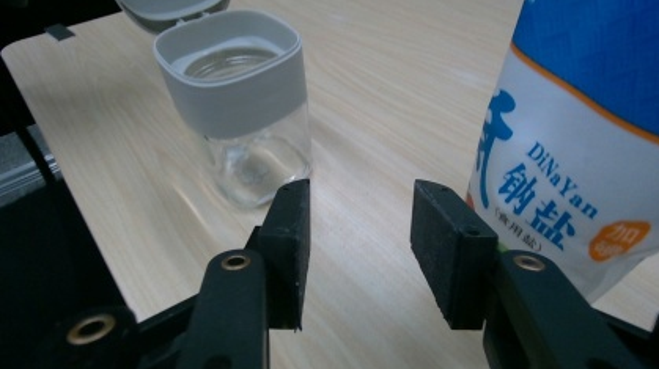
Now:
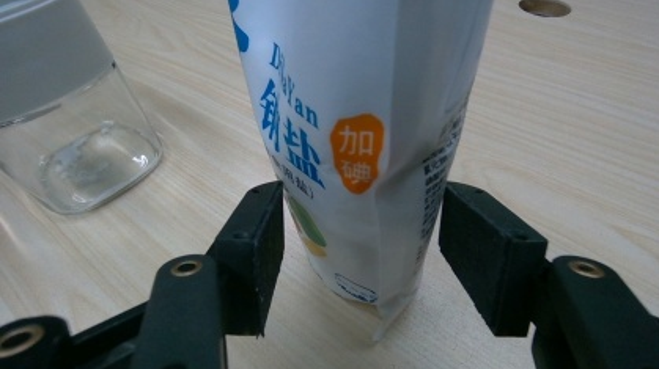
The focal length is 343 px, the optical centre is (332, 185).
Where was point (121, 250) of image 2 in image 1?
hidden
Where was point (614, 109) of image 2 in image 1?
out of view
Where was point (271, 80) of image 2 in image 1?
[522, 164]
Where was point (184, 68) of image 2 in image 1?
[320, 89]
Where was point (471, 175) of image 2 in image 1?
hidden
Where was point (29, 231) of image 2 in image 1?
[211, 216]
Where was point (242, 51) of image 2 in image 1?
[502, 139]
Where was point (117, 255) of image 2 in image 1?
hidden
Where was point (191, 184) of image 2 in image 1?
[337, 197]
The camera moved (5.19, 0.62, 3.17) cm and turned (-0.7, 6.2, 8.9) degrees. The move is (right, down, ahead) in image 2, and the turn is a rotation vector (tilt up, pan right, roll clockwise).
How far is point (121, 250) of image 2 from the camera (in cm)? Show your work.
Same point in image 1: hidden, so can't triangulate
Depth ≈ 18.0 cm
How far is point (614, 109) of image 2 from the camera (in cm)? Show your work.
Same point in image 1: out of view, so can't triangulate
Depth ≈ 23.9 cm
